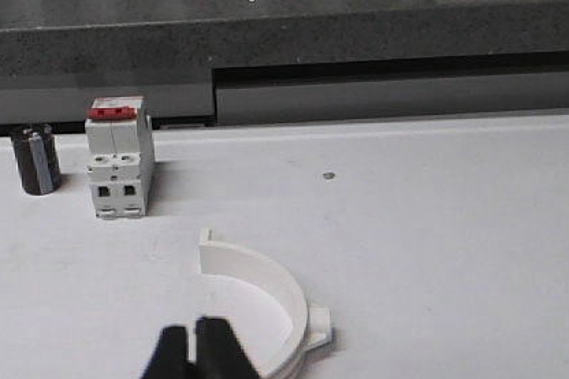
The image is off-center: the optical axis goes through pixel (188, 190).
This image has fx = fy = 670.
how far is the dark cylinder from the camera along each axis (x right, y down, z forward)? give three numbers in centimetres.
-11.1, -3.5, 48.3
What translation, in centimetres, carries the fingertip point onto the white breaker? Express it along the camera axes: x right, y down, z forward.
-5.0, -7.6, 33.0
